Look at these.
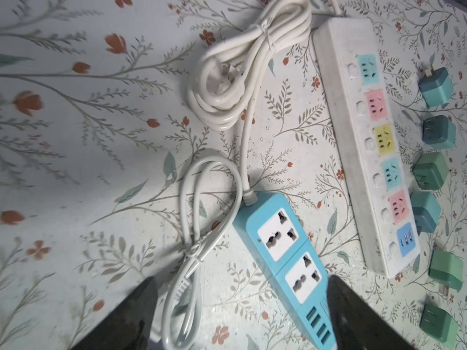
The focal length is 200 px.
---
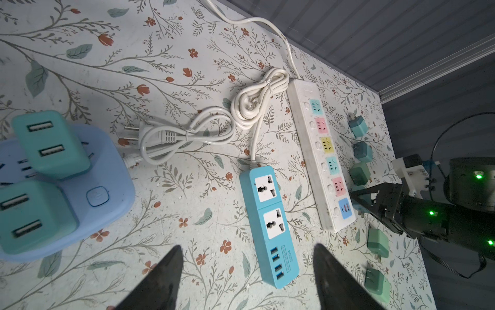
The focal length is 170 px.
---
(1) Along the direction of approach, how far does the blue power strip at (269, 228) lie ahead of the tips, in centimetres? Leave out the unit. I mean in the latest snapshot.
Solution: 12.0
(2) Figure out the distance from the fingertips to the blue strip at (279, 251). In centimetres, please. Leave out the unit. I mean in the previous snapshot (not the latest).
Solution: 9.3
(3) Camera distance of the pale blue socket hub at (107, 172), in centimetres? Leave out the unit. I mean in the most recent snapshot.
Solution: 17.4
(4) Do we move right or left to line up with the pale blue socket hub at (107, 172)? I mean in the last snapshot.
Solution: left
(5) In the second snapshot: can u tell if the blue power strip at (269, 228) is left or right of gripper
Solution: right
